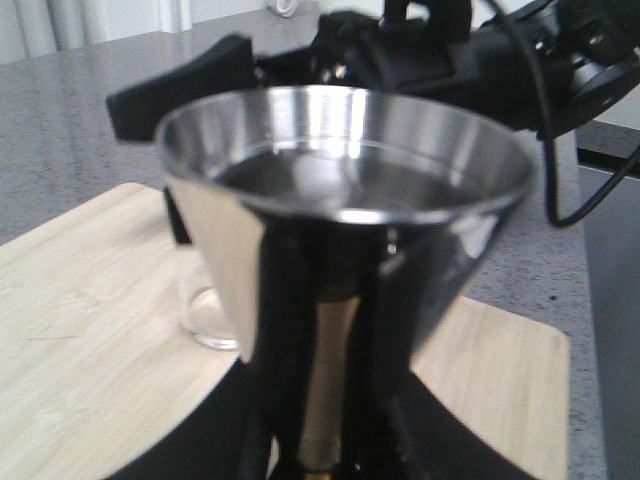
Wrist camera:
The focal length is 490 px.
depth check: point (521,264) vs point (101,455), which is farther point (521,264)
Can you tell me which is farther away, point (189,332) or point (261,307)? point (189,332)
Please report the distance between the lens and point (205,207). 5.9 centimeters
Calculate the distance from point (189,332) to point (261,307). 17.3 centimeters
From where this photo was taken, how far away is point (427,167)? 10.2 centimeters
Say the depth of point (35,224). 30.7 centimeters
